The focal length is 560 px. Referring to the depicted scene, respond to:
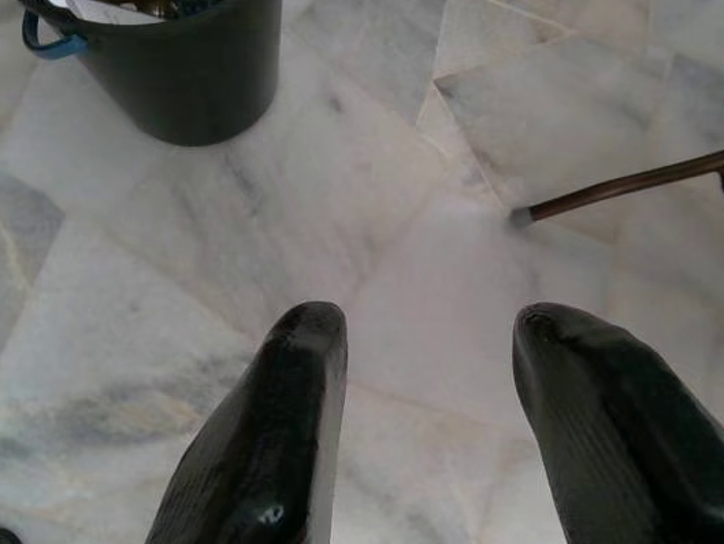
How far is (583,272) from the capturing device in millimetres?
787

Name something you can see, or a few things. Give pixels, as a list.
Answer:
- bin (152, 40)

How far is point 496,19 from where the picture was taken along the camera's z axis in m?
0.840

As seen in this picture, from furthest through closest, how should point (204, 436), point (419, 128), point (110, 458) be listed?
point (419, 128), point (110, 458), point (204, 436)

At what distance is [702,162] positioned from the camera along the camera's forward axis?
2.298 ft

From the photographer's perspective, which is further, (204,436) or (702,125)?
(702,125)

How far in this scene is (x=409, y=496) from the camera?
2.224 ft

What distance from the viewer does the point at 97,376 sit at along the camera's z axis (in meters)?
0.664

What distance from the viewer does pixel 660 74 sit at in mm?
862

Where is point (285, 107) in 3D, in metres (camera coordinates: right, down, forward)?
(-0.106, -0.227, 0.766)

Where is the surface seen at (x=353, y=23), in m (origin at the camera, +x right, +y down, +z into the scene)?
(-0.012, -0.359, 0.807)

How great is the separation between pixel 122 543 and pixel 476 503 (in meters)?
0.422

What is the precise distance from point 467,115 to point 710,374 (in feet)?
1.682

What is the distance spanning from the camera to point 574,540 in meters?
0.081

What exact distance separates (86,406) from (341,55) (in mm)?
574

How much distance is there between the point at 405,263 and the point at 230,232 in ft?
0.768

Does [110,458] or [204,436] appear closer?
[204,436]

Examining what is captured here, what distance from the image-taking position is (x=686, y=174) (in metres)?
0.710
